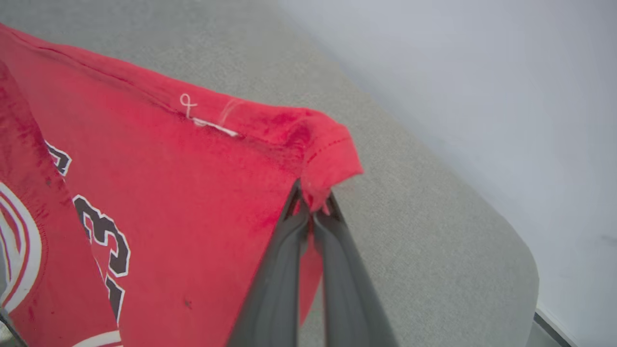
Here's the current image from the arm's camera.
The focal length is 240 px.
The estimated depth of pixel (493, 133) from the camera is 434 millimeters.
The camera is separated from pixel (458, 332) by 291 millimeters.
The camera depth at pixel (315, 79) is 372 millimeters.
Of pixel (500, 73) and pixel (561, 200), nearest the camera position is pixel (500, 73).
